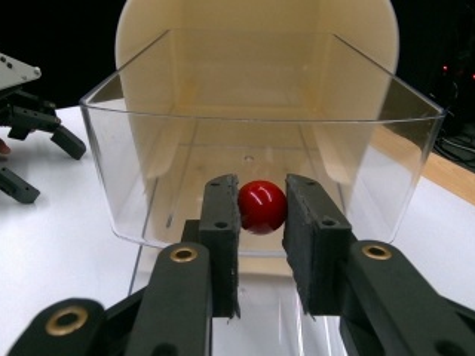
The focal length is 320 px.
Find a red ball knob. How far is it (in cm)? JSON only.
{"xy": [261, 206], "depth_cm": 10.3}
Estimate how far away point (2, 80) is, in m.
0.286
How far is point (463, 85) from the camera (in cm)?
181.9
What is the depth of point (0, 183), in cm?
30.0
